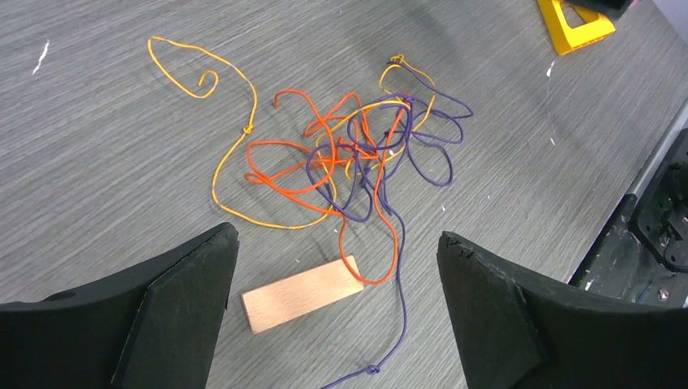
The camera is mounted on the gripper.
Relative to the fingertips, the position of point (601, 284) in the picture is lower.
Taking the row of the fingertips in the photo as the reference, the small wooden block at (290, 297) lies below it.
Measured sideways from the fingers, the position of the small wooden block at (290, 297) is 3.0 cm left.
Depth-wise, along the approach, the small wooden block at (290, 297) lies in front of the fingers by 0.8 cm.
